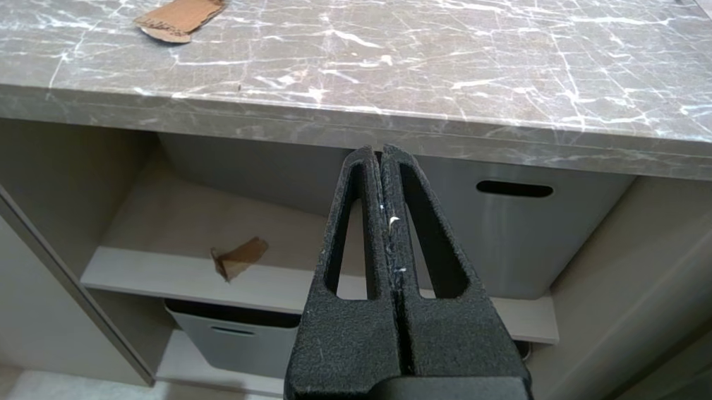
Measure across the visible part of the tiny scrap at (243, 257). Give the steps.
Physical span ≈ 8.4 cm
Edge pixels: (215, 267), (268, 249)
Span in pixels = √((268 - 215)² + (267 - 249)²) = 56 px
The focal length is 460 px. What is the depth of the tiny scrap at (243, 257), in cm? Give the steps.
Distance = focal length × physical span / span in pixels = 460 × 8.4 / 56 = 69.0 cm
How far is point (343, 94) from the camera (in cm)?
32.8
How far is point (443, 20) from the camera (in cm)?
40.2
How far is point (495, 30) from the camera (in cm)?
38.9
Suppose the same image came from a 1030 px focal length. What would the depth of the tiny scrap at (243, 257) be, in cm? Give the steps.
Distance = focal length × physical span / span in pixels = 1030 × 8.4 / 56 = 154.5 cm
